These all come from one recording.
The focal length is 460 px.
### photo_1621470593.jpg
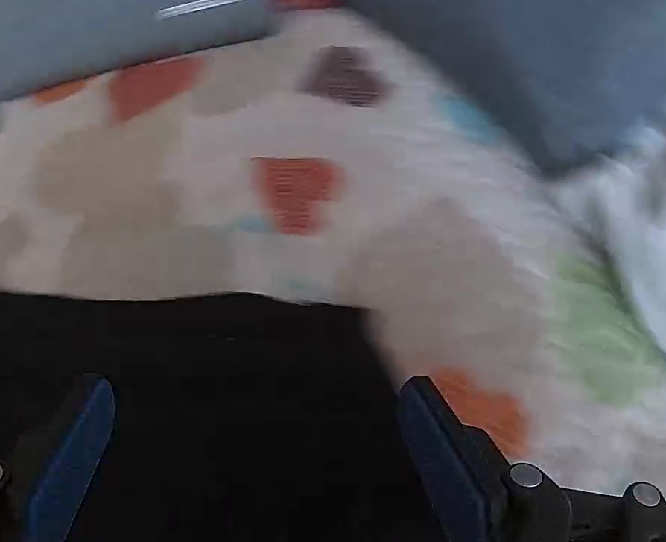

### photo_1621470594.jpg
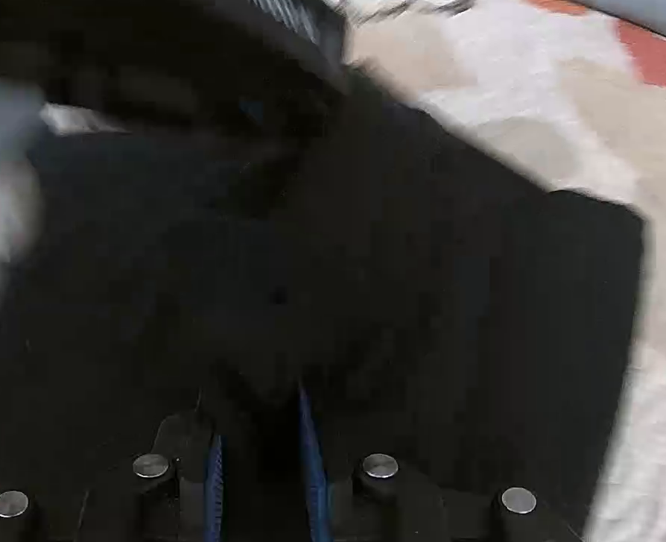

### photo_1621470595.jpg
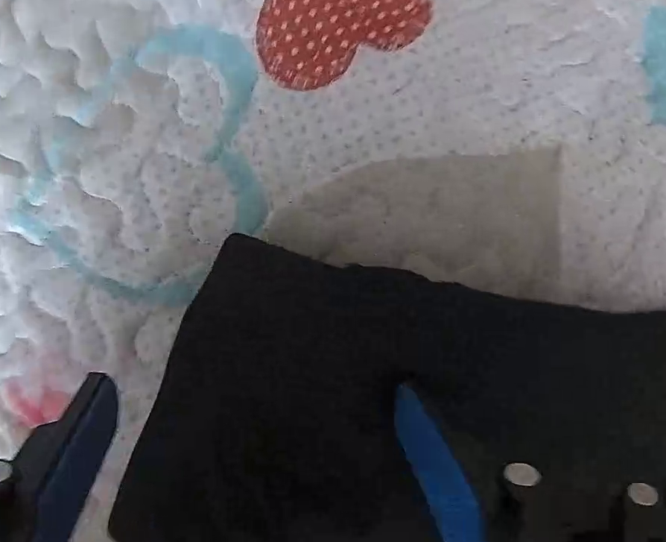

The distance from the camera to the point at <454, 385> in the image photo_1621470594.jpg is 5.6 in.
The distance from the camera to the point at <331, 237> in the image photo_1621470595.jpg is 5.7 in.
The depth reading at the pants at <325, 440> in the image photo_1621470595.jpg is 5.1 in.
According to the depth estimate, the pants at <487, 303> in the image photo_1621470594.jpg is 6.2 in from the camera.
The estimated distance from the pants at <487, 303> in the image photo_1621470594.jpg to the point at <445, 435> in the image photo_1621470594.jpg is 1.9 in.
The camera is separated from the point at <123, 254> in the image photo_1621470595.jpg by 5.5 in.
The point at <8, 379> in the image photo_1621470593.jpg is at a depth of 7.9 in.
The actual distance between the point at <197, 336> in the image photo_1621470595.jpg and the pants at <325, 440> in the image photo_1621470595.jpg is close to 1.9 in.
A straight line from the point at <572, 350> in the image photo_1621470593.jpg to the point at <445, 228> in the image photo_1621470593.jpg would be 4.2 in long.
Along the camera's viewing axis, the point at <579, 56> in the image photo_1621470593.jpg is 9.1 in out.
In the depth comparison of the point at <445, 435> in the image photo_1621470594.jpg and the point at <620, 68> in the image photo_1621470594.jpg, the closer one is the point at <445, 435> in the image photo_1621470594.jpg.
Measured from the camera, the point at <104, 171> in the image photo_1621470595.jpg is 5.4 in away.
